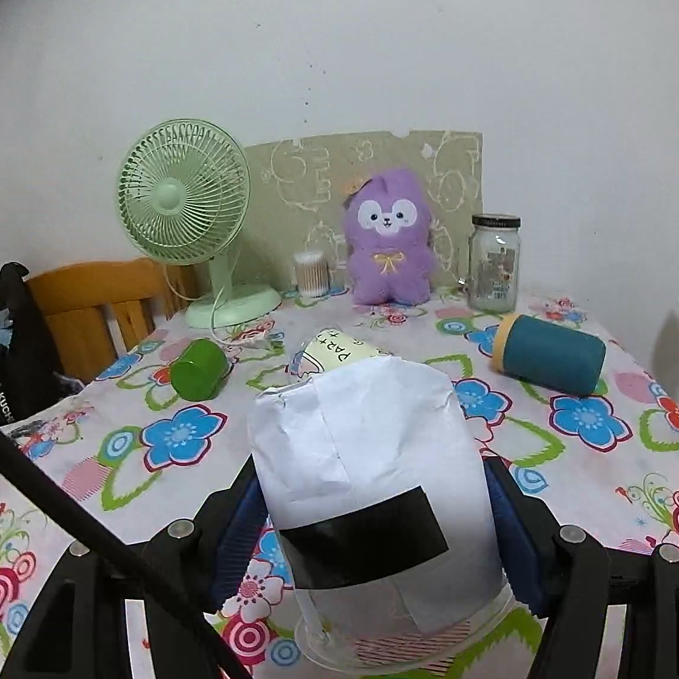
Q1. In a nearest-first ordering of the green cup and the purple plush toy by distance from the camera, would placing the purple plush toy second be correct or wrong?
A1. Correct.

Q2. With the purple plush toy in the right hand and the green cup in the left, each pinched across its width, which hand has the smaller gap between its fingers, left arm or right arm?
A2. Left arm.

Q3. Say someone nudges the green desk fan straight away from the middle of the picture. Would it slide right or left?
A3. Left.

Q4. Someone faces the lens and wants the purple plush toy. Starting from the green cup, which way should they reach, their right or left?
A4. Left.

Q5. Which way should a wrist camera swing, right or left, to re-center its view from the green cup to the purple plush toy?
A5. Right.

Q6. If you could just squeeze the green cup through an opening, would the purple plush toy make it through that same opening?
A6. No.

